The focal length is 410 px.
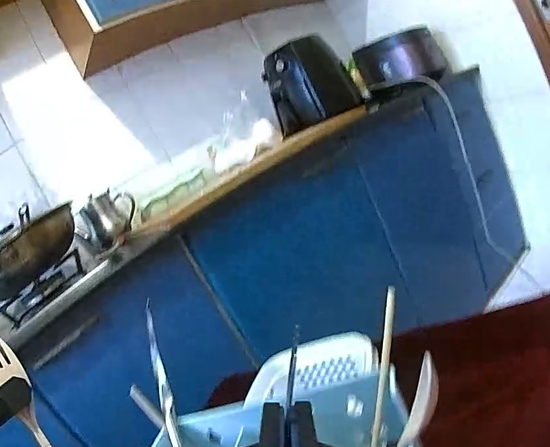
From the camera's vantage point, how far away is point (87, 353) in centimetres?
64.1

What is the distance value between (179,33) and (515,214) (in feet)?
4.684

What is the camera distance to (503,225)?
1.379 m

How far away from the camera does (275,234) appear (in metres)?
0.861

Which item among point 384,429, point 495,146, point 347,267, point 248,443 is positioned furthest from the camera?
point 495,146

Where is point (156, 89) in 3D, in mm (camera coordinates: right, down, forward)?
(-386, -461, 1268)

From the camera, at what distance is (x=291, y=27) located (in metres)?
1.556

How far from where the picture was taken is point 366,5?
152.7 cm

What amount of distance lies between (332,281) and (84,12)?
3.099 ft

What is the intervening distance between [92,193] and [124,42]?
0.466 meters

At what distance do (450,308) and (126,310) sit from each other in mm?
959

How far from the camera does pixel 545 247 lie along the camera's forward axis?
4.712ft

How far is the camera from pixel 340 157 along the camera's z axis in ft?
3.175

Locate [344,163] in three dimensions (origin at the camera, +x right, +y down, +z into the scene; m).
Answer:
(0.165, -0.149, 0.972)

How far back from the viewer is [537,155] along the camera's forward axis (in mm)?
1294

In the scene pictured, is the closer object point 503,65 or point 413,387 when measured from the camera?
point 413,387

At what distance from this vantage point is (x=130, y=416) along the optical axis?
2.184 ft

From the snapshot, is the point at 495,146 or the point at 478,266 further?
the point at 495,146

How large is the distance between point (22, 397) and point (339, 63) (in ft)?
4.055

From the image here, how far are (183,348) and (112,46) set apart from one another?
884 millimetres

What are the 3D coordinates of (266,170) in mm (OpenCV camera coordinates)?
(-19, -112, 852)

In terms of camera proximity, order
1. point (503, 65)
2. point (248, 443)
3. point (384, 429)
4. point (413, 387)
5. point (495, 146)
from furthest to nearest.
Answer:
point (495, 146), point (503, 65), point (413, 387), point (248, 443), point (384, 429)

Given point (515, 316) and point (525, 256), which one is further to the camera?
point (525, 256)
